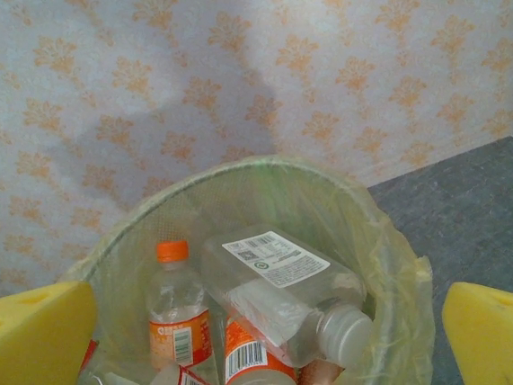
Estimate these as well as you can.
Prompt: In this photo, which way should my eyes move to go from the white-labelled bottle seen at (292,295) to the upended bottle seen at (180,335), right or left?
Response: Left.

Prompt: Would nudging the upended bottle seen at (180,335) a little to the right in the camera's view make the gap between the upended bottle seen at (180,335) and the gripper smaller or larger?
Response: Smaller.

